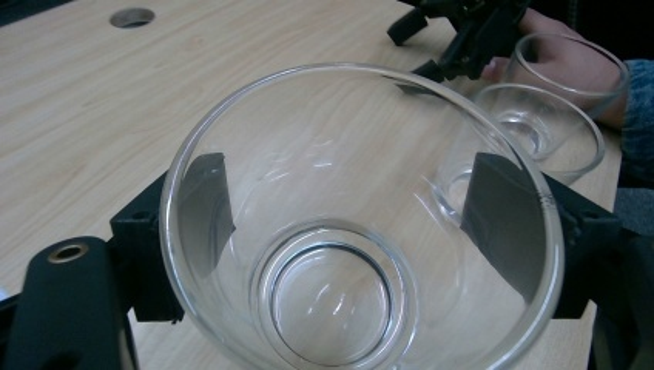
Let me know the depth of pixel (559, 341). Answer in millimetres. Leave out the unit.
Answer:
198
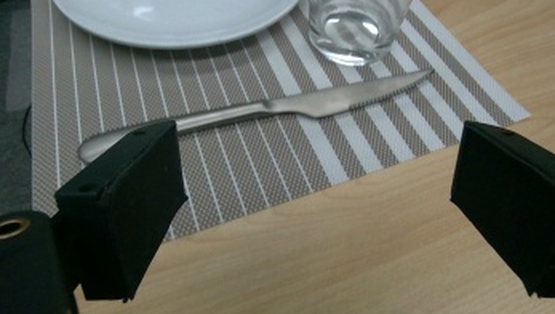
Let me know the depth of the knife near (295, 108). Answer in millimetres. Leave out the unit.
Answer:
219
